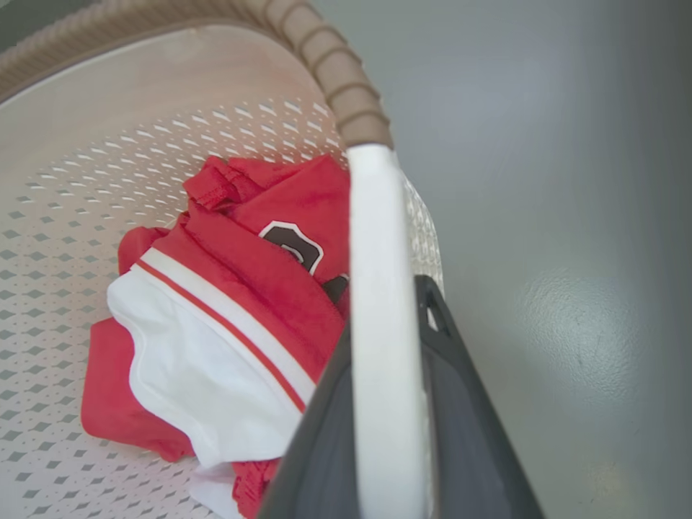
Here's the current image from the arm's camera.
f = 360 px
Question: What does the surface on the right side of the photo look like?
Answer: A plain, smooth grey surface

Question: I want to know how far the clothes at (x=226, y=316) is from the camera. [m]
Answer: Around 0.171 m

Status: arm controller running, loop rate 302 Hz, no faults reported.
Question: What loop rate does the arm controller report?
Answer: 302 Hz

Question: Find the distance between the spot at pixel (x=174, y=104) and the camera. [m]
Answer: Around 0.177 m

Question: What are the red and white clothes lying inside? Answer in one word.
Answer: Basket

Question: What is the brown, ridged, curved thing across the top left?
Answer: The basket's rim or handle

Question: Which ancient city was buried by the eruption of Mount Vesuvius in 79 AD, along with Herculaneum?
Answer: The city of Pompeii was buried by the eruption.

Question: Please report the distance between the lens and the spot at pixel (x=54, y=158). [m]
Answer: Around 0.204 m

